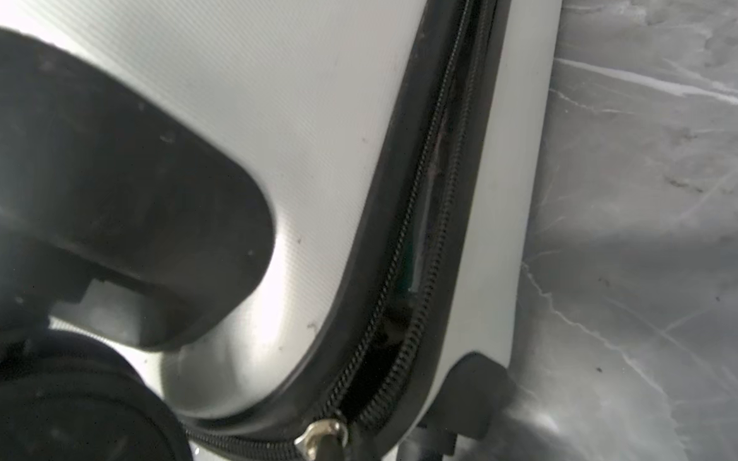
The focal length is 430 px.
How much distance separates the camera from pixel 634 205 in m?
0.201

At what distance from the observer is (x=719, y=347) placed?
6.47 inches

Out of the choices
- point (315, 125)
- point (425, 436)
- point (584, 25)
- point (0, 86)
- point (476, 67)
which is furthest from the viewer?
point (584, 25)

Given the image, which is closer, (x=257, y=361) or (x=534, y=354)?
(x=257, y=361)

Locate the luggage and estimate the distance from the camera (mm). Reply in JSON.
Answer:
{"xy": [235, 11], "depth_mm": 91}

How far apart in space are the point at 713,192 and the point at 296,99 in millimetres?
180

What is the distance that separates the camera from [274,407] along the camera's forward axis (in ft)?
0.370

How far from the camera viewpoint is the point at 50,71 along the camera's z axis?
0.075m

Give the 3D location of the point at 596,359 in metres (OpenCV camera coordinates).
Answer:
(0.095, 0.050, 0.187)

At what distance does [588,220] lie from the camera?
8.31 inches

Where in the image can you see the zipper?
(425,212)

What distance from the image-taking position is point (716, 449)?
0.155m

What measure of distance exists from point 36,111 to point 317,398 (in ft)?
0.292

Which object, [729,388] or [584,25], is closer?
[729,388]

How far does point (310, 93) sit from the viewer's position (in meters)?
0.102

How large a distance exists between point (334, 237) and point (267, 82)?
0.040 metres

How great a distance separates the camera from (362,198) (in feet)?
0.373

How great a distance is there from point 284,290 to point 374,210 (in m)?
0.031

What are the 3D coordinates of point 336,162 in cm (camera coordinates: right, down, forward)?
(-0.8, -1.7, 10.8)
